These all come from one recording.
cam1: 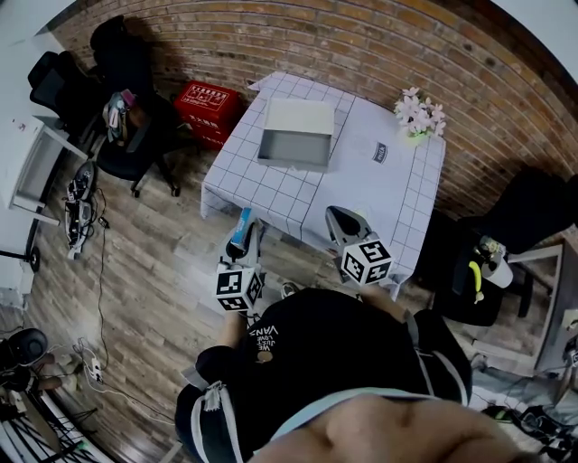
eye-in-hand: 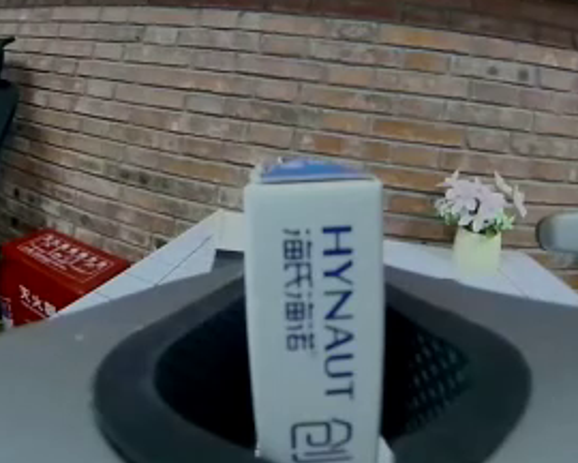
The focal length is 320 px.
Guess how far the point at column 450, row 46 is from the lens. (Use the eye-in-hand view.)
~64.6 cm

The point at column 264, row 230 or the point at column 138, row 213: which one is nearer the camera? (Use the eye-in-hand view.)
the point at column 264, row 230

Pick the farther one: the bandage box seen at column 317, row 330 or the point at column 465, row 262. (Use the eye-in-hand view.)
the point at column 465, row 262

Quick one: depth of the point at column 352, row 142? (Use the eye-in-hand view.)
~76.3 cm

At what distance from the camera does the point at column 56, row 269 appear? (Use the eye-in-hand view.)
~84.6 cm

